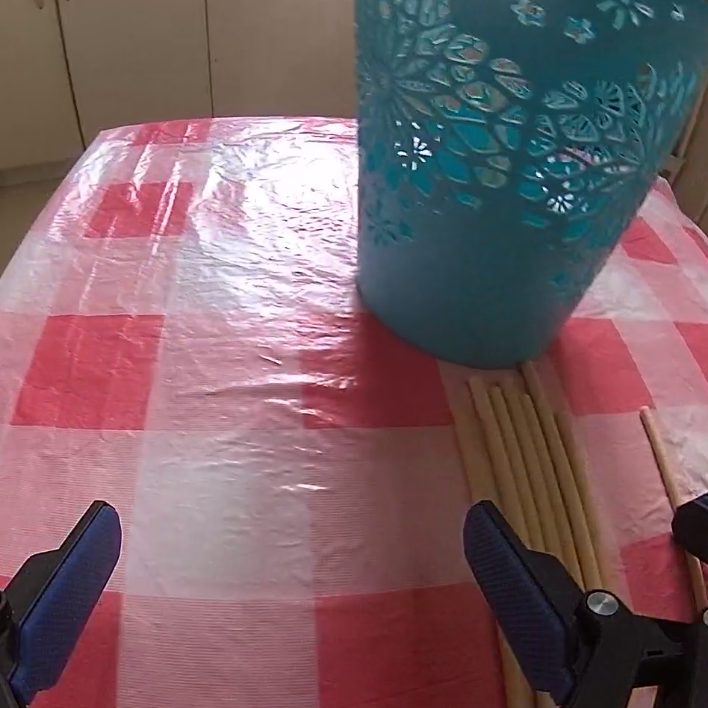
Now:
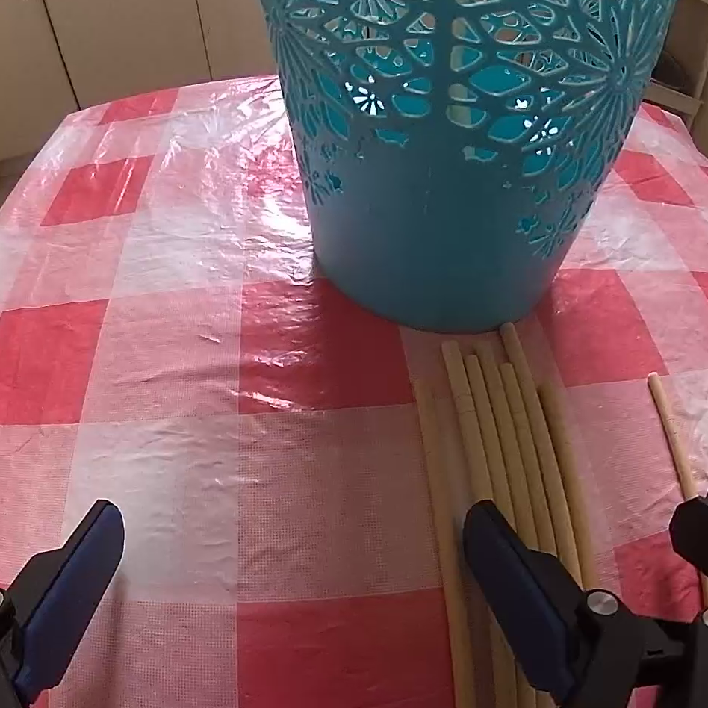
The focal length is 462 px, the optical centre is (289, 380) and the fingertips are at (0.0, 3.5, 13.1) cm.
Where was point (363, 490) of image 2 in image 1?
[418, 498]
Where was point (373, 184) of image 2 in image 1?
[441, 236]
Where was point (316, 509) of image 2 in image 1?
[379, 514]
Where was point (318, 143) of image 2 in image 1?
[397, 195]
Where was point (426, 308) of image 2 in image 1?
[462, 344]
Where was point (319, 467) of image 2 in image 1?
[380, 477]
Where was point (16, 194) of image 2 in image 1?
[56, 203]
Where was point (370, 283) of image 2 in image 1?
[417, 320]
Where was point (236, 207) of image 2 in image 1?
[281, 240]
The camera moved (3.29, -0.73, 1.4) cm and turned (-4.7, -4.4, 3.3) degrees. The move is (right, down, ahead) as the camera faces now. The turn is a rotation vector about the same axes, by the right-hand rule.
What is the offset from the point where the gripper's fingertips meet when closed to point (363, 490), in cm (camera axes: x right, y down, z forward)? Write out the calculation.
Same point in image 1: (418, 498)
Lens distortion: small
With the camera's turn undone = (418, 498) rotated by (4.7, 4.4, -3.3) degrees = (460, 452)
Shift in x = 460 - 363 = 97 px
Pixels from centre = 460 - 289 = 171 px
Depth = (focal length · move right - pixels from centre · move ahead) / shift = (462 · 3.29 - 171 · 1.4) / 97 = (1519.98 - 239.4) / 97 = 1280.58 / 97 = 13.2 cm
Right of the camera ≈ 2.2 cm
Down from the camera ≈ 3.3 cm
Offset = (right, down, depth) - fingertips = (2.2, 3.3, 13.2) - (0.0, 3.5, 13.1) = (2.2, -0.2, 0.1) cm
Would the fingertips close on that exact spot? maybe
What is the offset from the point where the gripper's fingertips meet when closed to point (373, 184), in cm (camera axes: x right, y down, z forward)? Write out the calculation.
Same point in image 1: (441, 236)
Lens distortion: noticeable, but triangulation still works here
With the camera's turn undone = (441, 236) rotated by (4.7, 4.4, -3.3) degrees = (477, 178)
Shift in x = 477 - 373 = 104 px
Pixels from centre = 477 - 289 = 188 px
Depth = (focal length · move right - pixels from centre · move ahead) / shift = (462 · 3.29 - 188 · 1.4) / 104 = (1519.98 - 263.2) / 104 = 1256.78 / 104 = 12.1 cm
Right of the camera ≈ 2.4 cm
Down from the camera ≈ -5.5 cm
Offset = (right, down, depth) - fingertips = (2.4, -5.5, 12.1) - (0.0, 3.5, 13.1) = (2.4, -9.0, -1.0) cm
Would the fingertips close on that exact spot? no
